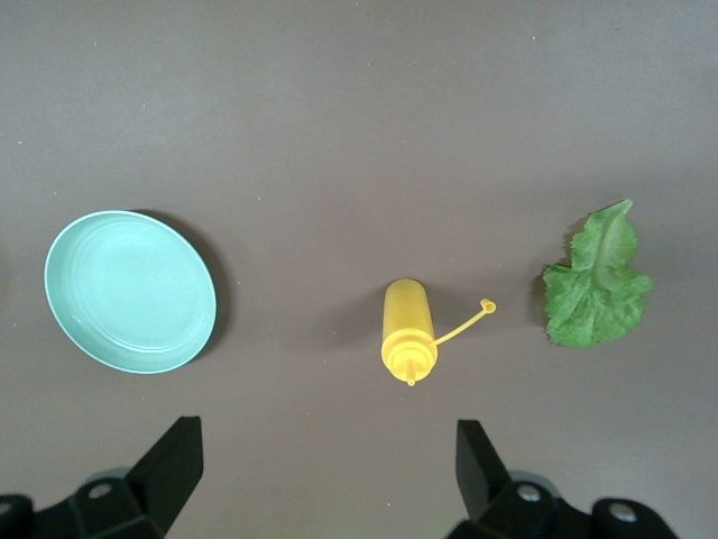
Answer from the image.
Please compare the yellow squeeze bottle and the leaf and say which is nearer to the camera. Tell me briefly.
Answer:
It's the yellow squeeze bottle.
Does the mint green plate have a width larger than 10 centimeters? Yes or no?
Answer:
yes
